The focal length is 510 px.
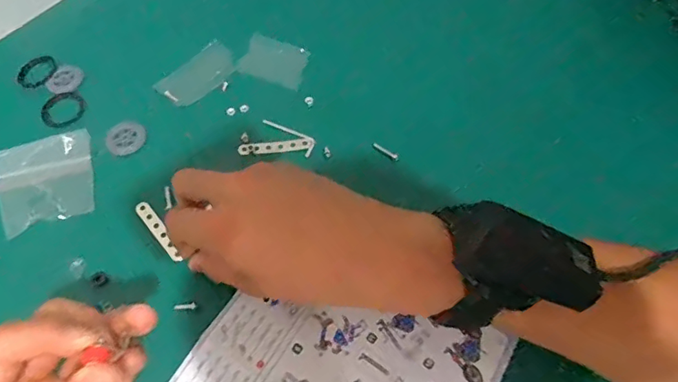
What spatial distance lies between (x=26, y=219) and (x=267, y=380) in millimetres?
215

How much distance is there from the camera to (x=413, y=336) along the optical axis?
349 millimetres

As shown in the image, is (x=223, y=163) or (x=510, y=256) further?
(x=223, y=163)

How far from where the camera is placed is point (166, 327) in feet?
1.109

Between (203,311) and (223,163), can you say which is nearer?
(203,311)

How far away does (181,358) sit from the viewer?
0.334 meters

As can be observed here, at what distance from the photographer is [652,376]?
12.89 inches

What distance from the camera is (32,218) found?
0.361m

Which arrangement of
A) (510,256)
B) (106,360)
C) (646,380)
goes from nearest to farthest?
(106,360) < (510,256) < (646,380)

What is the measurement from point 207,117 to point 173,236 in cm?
12.4

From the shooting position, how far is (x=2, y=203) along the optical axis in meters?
0.365

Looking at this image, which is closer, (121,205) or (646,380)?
(646,380)

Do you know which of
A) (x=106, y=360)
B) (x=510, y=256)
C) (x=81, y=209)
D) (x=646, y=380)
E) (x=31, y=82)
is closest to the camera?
(x=106, y=360)

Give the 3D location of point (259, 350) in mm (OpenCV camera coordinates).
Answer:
(-52, 101, 332)

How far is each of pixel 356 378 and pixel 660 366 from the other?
0.169 meters

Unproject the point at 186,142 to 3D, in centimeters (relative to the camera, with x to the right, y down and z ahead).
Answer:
(-12.7, -4.0, 41.0)

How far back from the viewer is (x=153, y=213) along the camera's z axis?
1.245 ft

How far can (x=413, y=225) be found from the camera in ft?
0.972

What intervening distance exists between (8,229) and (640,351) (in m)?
0.420

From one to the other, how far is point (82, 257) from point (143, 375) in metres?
0.096

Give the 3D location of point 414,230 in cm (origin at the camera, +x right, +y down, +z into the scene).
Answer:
(4.0, 2.1, 29.4)

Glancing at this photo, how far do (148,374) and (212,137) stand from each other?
18.5 centimetres

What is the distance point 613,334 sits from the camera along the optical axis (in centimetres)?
32.7
